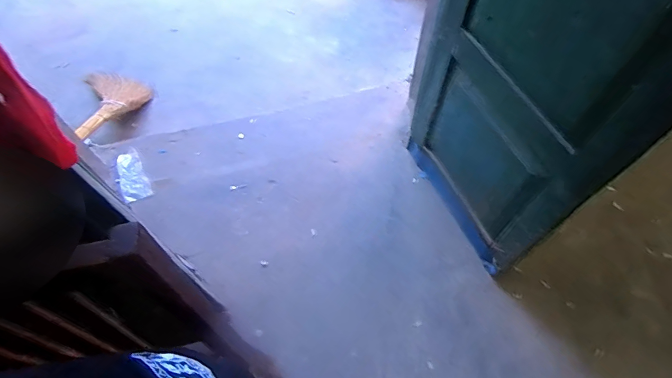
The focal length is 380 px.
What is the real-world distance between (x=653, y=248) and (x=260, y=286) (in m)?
1.25

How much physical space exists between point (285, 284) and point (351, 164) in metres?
0.50

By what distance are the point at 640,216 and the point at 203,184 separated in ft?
4.89

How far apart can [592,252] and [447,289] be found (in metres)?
0.49

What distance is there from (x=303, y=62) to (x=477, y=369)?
163.6cm

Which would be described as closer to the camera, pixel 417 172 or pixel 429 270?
pixel 429 270

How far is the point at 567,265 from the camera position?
3.707ft

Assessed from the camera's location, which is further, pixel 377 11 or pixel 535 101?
pixel 377 11

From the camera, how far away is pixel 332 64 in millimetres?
2018

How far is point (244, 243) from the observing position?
126.4cm

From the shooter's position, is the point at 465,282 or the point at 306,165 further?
the point at 306,165

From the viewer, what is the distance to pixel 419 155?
1.35 metres

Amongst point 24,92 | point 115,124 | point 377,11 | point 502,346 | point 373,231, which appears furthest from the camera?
point 377,11

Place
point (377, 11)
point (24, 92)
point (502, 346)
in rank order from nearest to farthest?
point (24, 92), point (502, 346), point (377, 11)

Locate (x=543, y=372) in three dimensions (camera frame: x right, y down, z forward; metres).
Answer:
(0.572, 0.505, 1.043)

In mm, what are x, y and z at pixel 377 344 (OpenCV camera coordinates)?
(116, 441, 1073)

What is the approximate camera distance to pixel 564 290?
1.11 meters

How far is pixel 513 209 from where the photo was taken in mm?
987

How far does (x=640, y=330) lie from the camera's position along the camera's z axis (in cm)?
108.5

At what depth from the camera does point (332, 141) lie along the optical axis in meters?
1.48

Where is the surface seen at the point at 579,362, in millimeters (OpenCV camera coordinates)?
(666, 476, 1038)

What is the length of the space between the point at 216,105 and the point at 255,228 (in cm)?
80.7

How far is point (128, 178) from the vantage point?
137.3 cm
